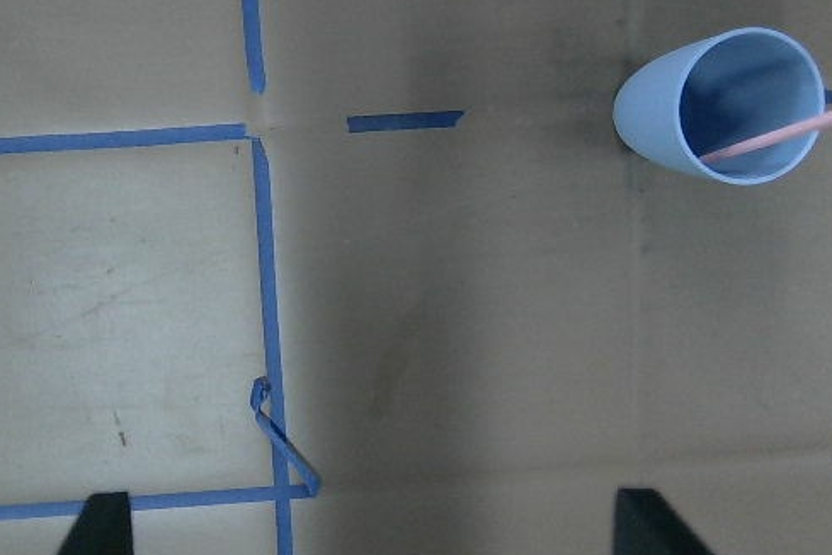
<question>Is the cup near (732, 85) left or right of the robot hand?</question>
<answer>Right, judging by the image.</answer>
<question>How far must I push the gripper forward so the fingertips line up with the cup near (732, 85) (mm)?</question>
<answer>Approx. 308 mm.</answer>
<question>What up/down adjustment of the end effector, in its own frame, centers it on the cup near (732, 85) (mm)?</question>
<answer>The gripper should go 101 mm up.</answer>
